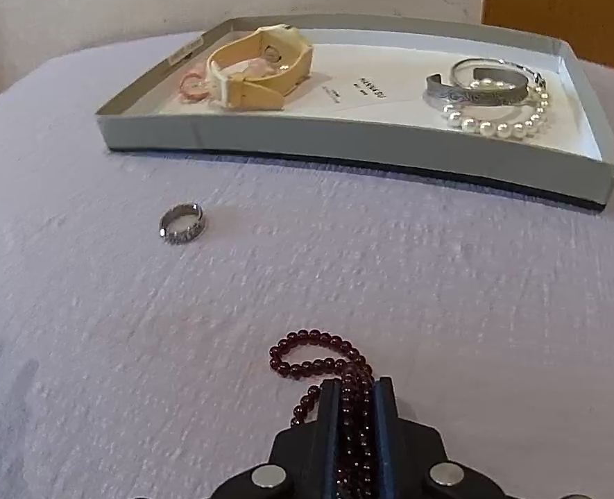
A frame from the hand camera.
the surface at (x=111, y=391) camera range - 0.141 metres
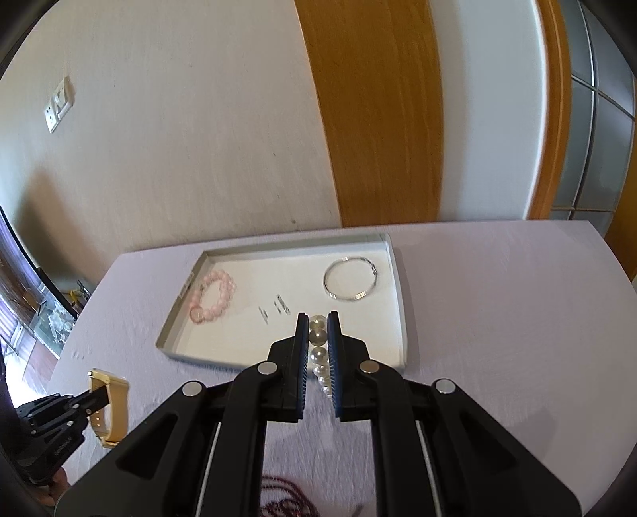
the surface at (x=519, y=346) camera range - 0.192 metres
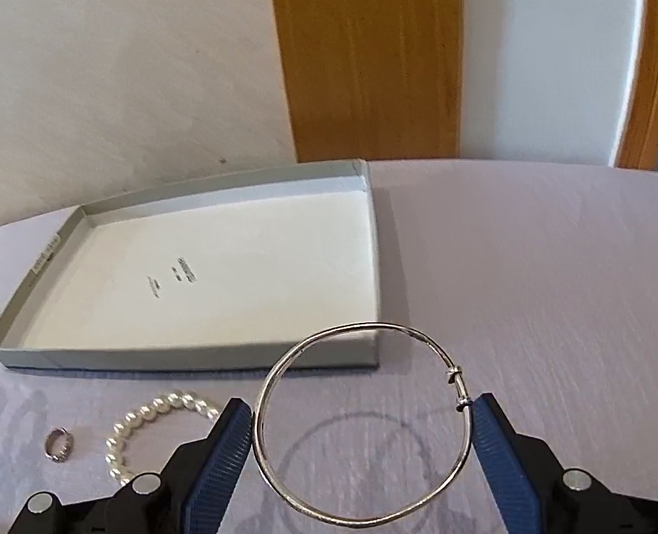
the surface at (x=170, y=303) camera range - 0.263 metres
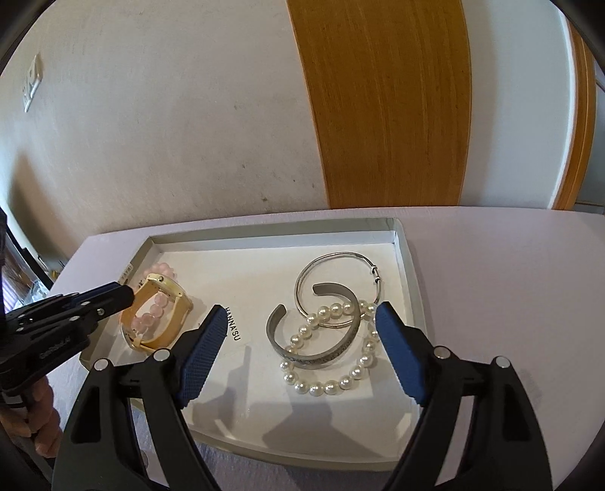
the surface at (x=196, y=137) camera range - 0.245 metres
